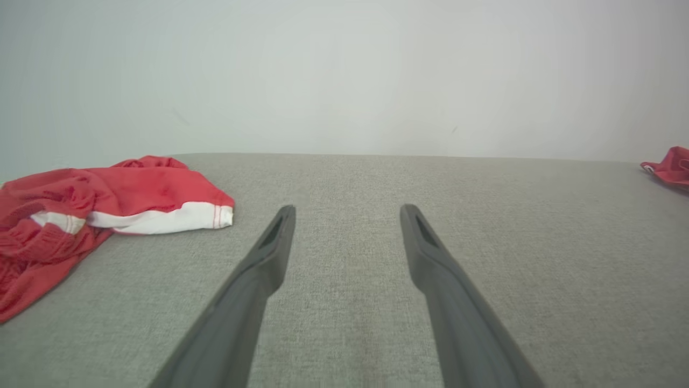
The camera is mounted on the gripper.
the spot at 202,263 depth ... 215 millimetres
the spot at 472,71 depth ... 506 millimetres
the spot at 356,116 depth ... 545 millimetres
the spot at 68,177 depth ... 272 millimetres
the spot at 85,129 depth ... 536 millimetres
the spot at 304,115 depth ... 540 millimetres
